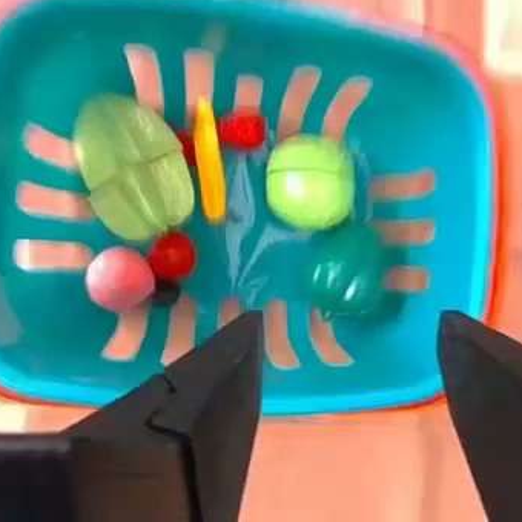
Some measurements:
Input: Which of the dark green ribbed toy pepper at pixel (350, 258) and the teal basket is at the front, depth-wise?
Output: The teal basket.
Input: How wide does the hand have to open to take the dark green ribbed toy pepper at pixel (350, 258) (centimetres)?
Output: Roughly 4.3 centimetres.
